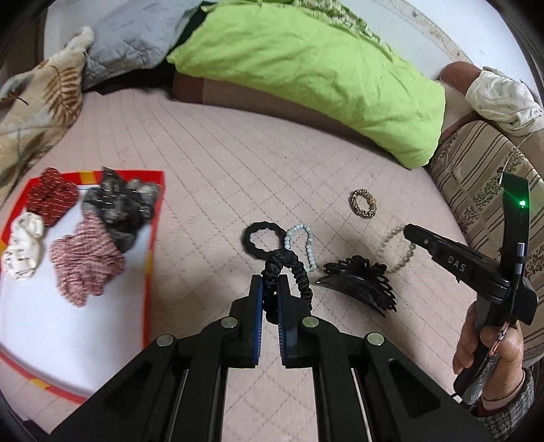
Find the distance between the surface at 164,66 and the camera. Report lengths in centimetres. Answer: 38.6 cm.
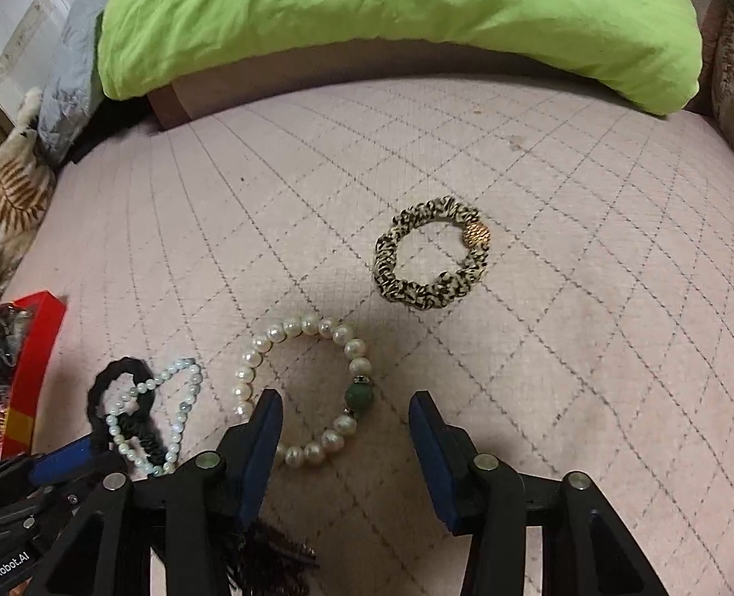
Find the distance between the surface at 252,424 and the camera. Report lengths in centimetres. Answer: 9.2 cm.
